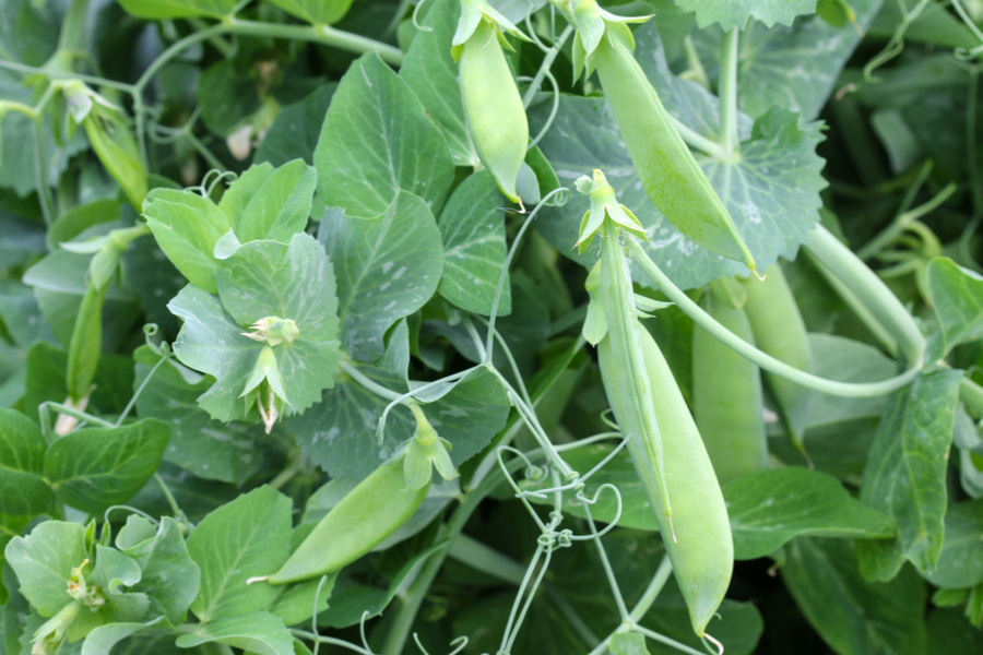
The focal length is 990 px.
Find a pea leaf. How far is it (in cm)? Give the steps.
Pixel: (739, 179)
Edges: (541, 144), (820, 203)
Size in the image = √((820 - 541)² + (203 - 144)²) = 285 px
Physical size ≈ 6.9 cm
Depth = focal length · physical size / size in the image = 990 · 6.9 / 285 = 24.0 cm
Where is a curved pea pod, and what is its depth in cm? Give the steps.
Pixel: (685, 488)
Edges: (639, 331), (705, 632)
Size in the image = √((705 - 639)² + (632 - 331)²) = 308 px
Physical size ≈ 6.0 cm
Depth = focal length · physical size / size in the image = 990 · 6.0 / 308 = 19.3 cm
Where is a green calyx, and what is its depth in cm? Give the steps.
Pixel: (426, 454)
Edges: (418, 405), (427, 484)
Size in the image = √((427 - 418)² + (484 - 405)²) = 80 px
Physical size ≈ 1.6 cm
Depth = focal length · physical size / size in the image = 990 · 1.6 / 80 = 19.8 cm
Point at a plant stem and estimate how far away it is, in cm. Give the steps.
Pixel: (781, 367)
Edges: (632, 260), (921, 360)
Size in the image = √((921 - 632)² + (360 - 260)²) = 306 px
Physical size ≈ 6.6 cm
Depth = focal length · physical size / size in the image = 990 · 6.6 / 306 = 21.4 cm
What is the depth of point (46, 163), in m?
0.309
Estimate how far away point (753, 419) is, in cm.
25.3
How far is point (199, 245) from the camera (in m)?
0.207
